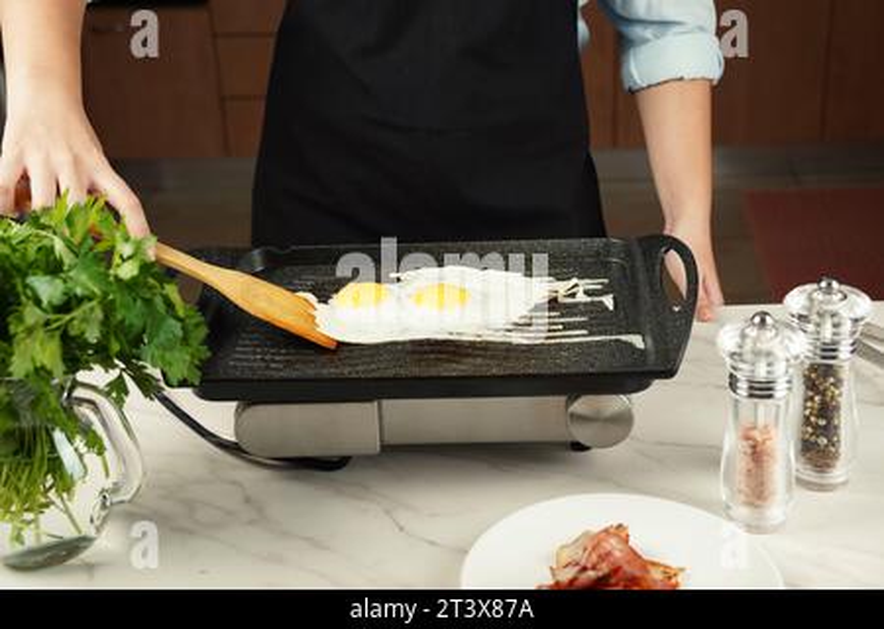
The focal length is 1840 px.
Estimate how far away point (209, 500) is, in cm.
153.8
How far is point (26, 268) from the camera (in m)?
1.376
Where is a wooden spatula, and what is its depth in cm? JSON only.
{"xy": [252, 295], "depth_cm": 153.9}
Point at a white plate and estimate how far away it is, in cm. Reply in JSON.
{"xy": [649, 537], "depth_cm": 141.8}
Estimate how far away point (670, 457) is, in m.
1.585
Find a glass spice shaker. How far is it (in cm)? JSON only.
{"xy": [759, 421], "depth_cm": 143.4}
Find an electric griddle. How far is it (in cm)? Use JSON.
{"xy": [448, 370], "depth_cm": 149.9}
